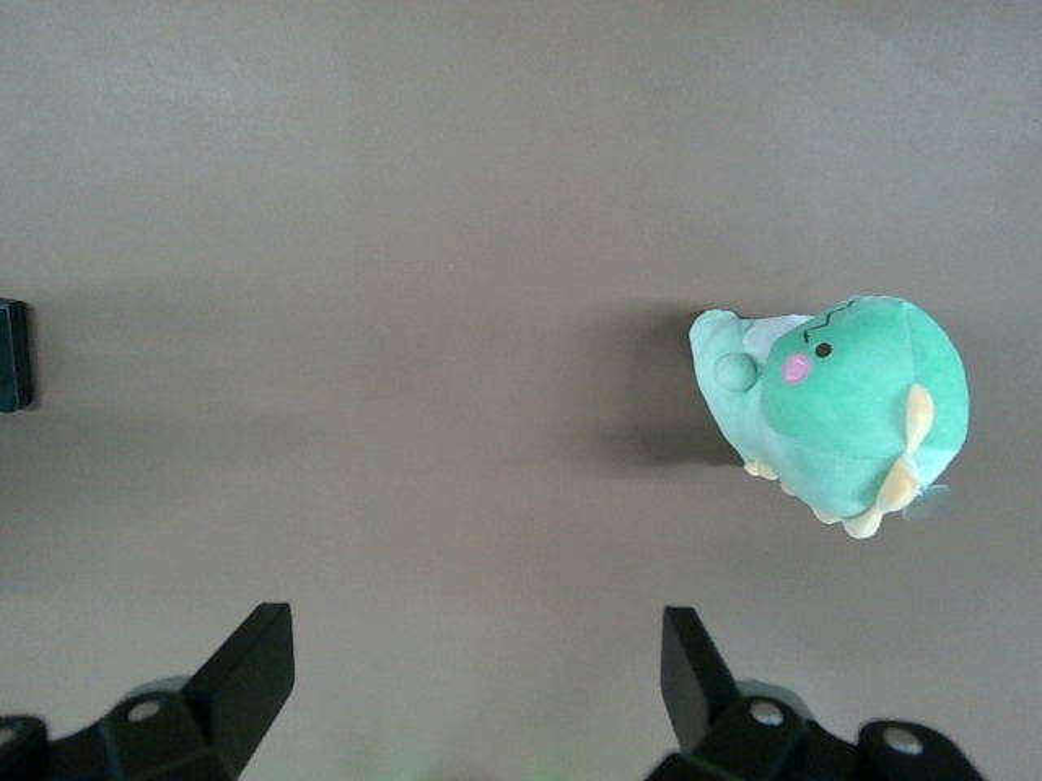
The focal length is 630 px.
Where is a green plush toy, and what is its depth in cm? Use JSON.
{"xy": [840, 405], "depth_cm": 32.4}
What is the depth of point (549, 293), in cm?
46.6
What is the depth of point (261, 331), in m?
0.466
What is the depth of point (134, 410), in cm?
48.1
